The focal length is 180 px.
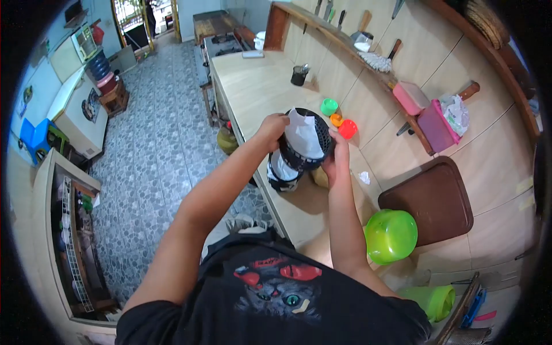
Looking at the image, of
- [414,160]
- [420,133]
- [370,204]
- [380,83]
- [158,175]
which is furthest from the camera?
[158,175]

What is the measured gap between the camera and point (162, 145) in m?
1.503

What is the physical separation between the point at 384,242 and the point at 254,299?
1.585 ft

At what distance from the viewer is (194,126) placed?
168.7 centimetres

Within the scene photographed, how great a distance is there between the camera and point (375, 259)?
0.494m

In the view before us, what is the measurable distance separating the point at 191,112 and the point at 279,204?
1.681 metres

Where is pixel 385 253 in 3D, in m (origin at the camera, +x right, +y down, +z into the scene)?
(0.362, 0.259, 0.472)

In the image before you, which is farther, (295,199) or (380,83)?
(295,199)

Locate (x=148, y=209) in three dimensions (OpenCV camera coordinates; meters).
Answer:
(-1.190, 0.310, 1.296)

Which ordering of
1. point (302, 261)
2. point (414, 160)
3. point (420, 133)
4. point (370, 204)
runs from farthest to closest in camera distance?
point (370, 204) > point (414, 160) > point (420, 133) > point (302, 261)

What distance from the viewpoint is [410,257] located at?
1.921 feet

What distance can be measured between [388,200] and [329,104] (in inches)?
21.91

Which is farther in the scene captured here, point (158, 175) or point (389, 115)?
point (158, 175)

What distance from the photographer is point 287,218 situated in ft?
2.104

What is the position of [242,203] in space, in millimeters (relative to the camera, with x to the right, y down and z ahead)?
(-293, 229, 1465)

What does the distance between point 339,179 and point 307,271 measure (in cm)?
24.5

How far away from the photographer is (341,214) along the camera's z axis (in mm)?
411

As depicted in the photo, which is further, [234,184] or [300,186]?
[300,186]

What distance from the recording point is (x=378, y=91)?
592mm

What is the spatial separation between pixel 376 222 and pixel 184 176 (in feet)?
4.937

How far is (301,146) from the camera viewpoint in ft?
1.569

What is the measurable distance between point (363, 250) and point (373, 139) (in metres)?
0.544

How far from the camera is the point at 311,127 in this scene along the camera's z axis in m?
0.547
